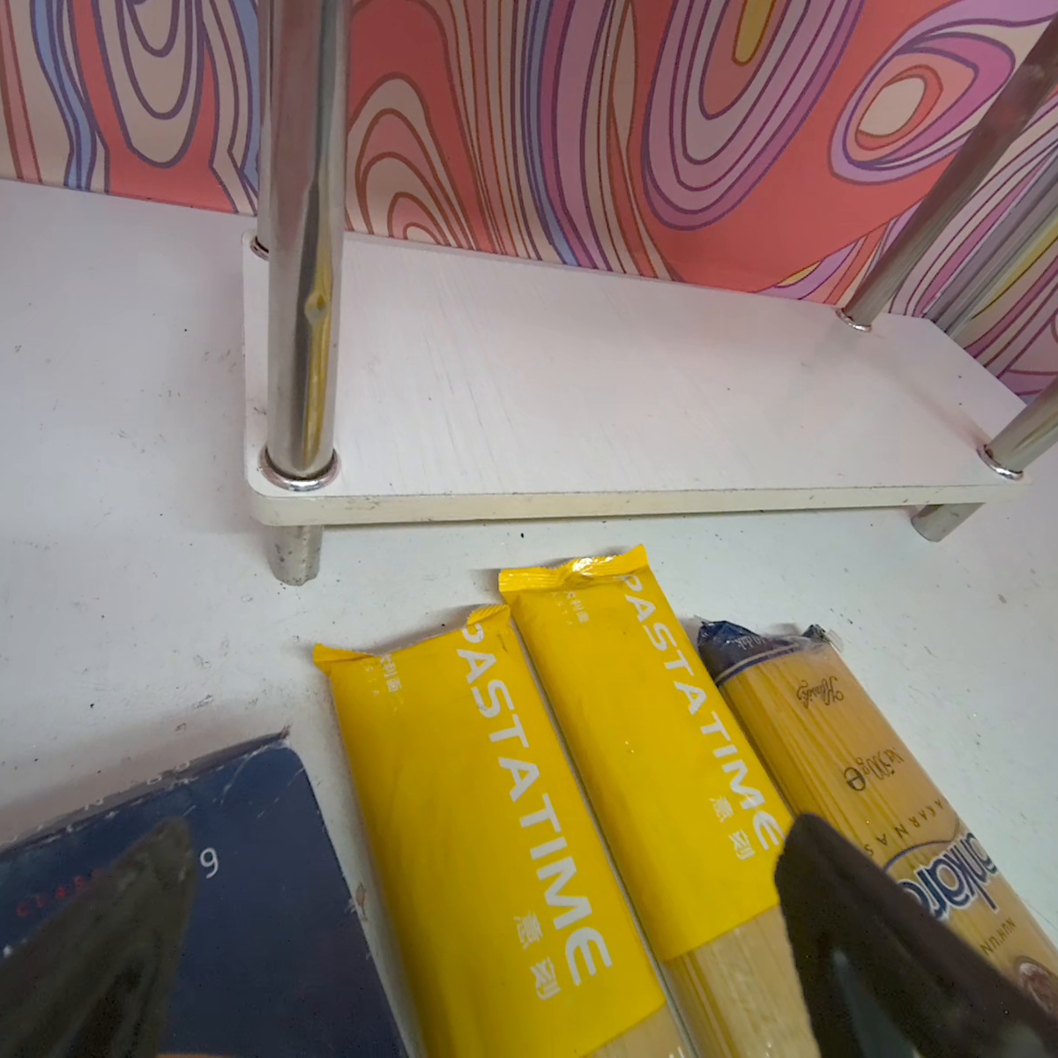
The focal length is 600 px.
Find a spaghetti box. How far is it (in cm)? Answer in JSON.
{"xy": [279, 986], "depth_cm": 14.0}
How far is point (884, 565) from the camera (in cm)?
41.0
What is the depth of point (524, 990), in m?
0.182
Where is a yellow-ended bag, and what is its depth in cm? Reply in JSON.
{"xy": [532, 975], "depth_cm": 18.6}
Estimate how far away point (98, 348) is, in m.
0.346
